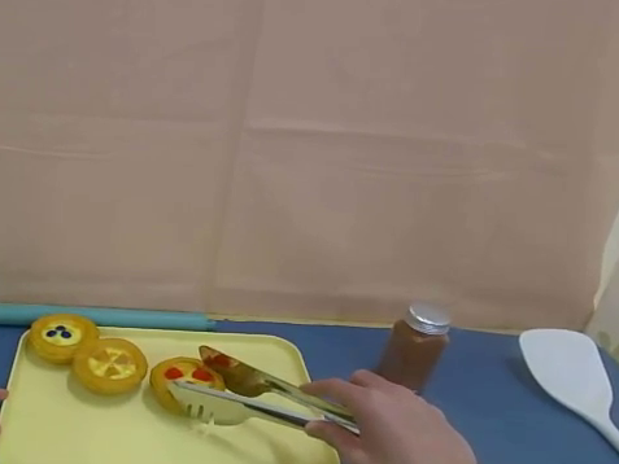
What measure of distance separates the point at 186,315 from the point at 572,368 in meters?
0.438

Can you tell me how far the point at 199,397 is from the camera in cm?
55.5

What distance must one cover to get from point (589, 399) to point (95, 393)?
0.530 m

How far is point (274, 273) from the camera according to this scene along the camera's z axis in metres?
0.739

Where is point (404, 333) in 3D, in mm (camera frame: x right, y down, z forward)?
(95, 120, 683)

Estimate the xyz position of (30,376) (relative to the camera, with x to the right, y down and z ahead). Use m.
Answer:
(-0.275, 0.162, 0.567)

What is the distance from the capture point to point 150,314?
703 mm

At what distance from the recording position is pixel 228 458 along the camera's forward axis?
0.547 m

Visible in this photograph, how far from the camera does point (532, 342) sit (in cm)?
79.2

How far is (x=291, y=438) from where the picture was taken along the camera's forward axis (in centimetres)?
60.0

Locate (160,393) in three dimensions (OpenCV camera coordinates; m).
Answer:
(-0.141, 0.173, 0.570)

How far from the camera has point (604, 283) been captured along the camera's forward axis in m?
0.915

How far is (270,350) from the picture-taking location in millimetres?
697

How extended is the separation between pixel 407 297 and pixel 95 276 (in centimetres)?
38.1

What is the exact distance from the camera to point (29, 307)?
0.651m
